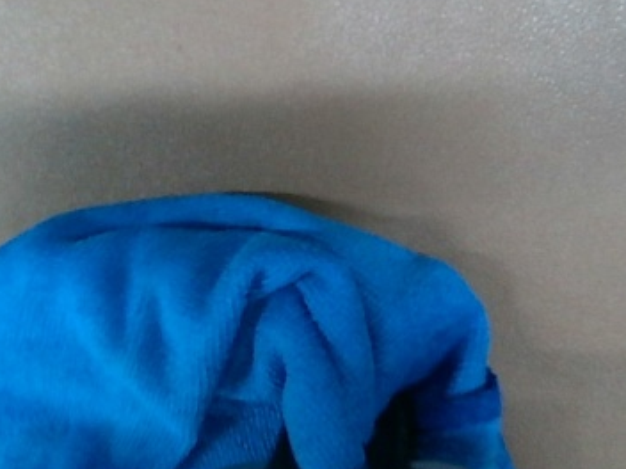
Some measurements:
- Say the depth of the point at [401, 244]. Give it in inches. Round it.
- 6 inches
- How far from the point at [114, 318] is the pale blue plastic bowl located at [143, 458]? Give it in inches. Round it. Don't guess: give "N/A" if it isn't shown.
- N/A
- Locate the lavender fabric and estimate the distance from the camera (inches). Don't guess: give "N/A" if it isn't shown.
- N/A
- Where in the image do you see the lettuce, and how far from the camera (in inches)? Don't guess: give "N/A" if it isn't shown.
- N/A
- Can the camera see the blue fabric right now?
- yes
